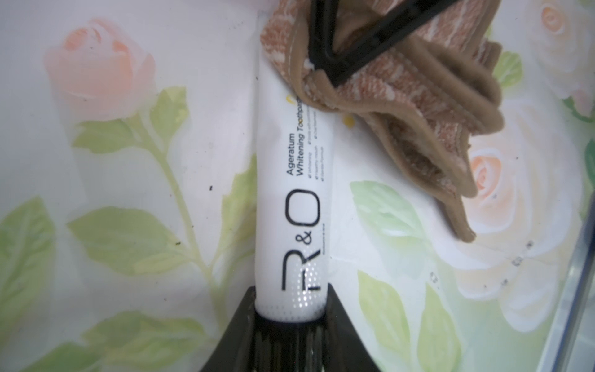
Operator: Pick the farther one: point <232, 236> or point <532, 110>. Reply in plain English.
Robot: Point <532, 110> is more distant.
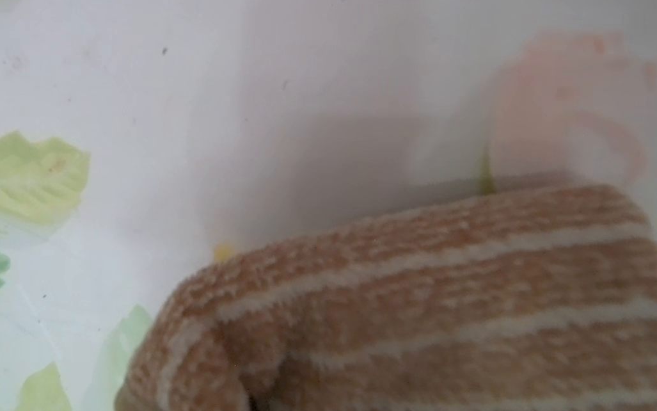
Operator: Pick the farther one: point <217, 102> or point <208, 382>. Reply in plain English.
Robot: Point <217, 102> is more distant.
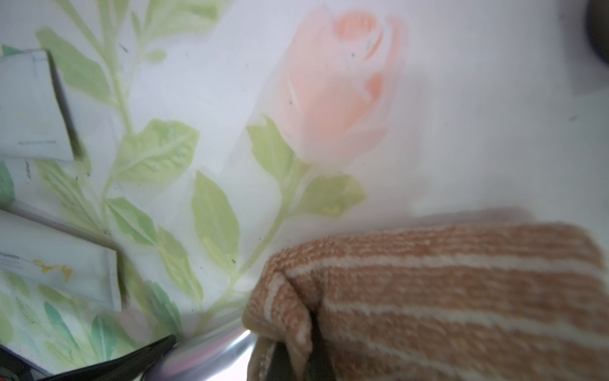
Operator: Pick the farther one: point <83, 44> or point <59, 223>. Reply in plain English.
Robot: Point <59, 223> is more distant.
